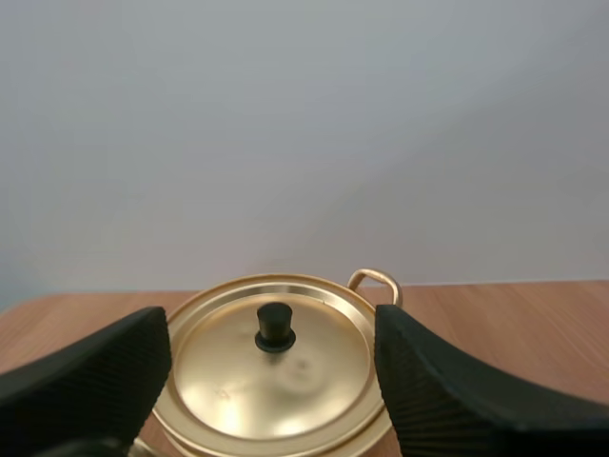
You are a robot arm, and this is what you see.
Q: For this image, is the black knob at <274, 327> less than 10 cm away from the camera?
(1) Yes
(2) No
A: (2) No
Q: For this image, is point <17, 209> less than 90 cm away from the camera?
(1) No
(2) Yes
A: (2) Yes
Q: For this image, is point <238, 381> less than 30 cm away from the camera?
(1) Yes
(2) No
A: (1) Yes
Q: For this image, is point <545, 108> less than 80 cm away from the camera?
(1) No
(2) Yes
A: (2) Yes
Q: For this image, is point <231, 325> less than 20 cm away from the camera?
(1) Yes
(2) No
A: (2) No
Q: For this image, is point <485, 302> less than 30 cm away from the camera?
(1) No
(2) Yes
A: (1) No
